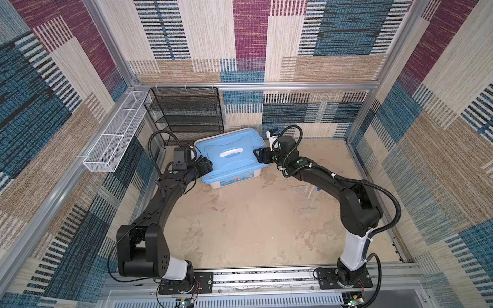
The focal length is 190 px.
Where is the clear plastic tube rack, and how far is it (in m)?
(305, 199), 0.971 m
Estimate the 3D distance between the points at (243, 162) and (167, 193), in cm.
40.0
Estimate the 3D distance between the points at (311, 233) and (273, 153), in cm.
39.5
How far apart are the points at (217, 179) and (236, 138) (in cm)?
24.9
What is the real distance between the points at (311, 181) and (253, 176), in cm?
42.6
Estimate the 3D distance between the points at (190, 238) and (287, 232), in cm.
43.3
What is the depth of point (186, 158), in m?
0.68
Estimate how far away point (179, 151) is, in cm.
65.8
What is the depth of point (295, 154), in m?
0.73
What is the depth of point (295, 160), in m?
0.73
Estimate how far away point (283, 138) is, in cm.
73.5
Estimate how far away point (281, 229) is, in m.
0.88
